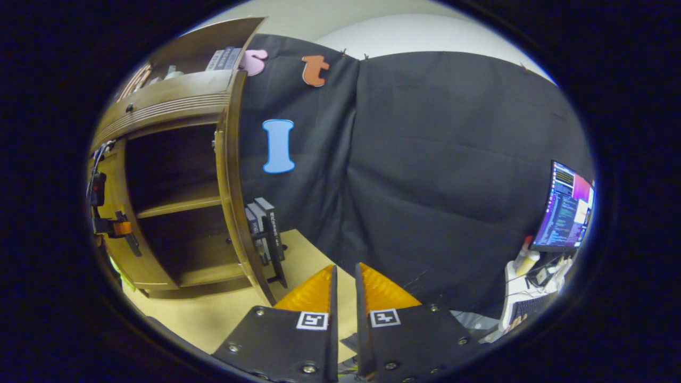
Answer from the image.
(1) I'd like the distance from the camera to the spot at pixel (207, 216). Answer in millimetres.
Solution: 559 mm
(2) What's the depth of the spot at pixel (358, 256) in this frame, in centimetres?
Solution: 107.9 cm
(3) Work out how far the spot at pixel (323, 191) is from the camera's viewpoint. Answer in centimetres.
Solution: 98.1 cm
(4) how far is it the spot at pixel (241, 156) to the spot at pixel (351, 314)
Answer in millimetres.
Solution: 803 mm
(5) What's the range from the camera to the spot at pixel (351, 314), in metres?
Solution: 0.364 m
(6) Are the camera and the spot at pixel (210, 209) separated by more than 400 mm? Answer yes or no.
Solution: yes
